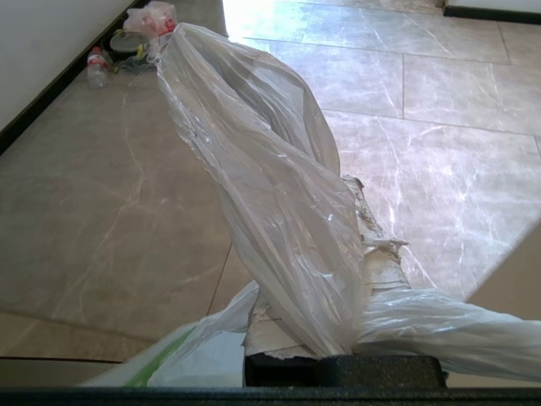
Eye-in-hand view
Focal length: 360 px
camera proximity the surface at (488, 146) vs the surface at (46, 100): the surface at (488, 146)
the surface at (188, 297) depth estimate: 81.2 cm
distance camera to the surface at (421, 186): 98.1 cm
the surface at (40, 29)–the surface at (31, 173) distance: 49.6 cm
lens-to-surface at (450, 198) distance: 95.1 cm
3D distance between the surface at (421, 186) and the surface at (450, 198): 8.1 cm
